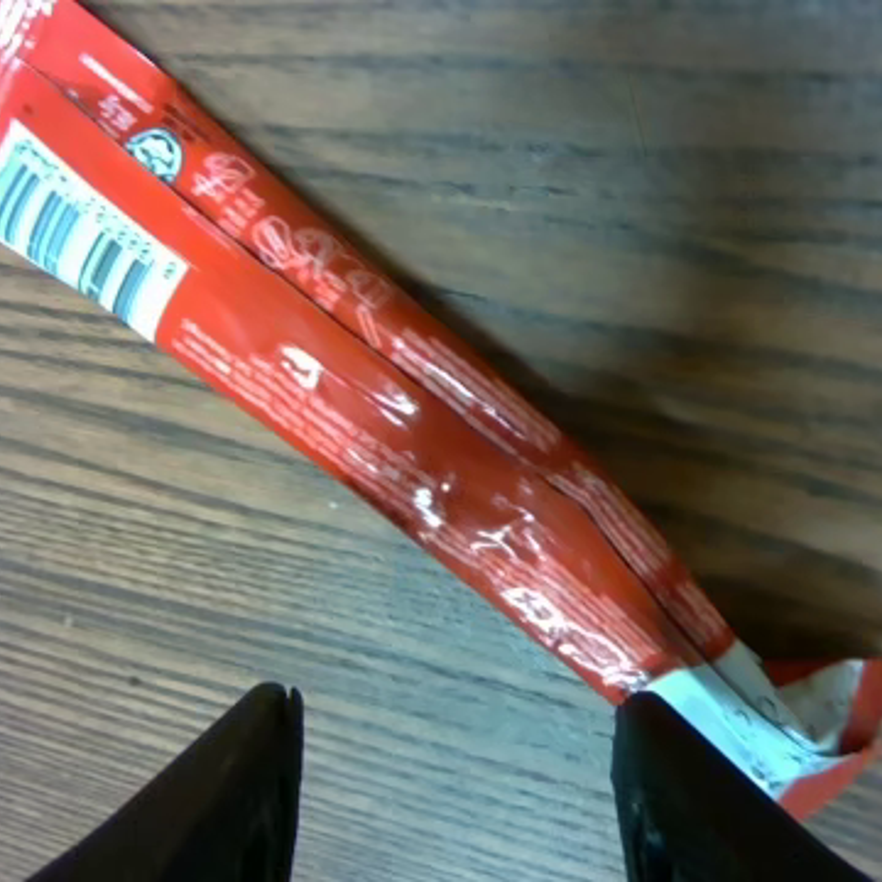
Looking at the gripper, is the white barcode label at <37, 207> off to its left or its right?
Left.
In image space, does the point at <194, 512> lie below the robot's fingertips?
No.
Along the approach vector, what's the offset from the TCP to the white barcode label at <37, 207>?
Roughly 3.6 cm.
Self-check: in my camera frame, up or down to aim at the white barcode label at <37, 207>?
Up.
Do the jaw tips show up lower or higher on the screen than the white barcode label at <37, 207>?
Lower.
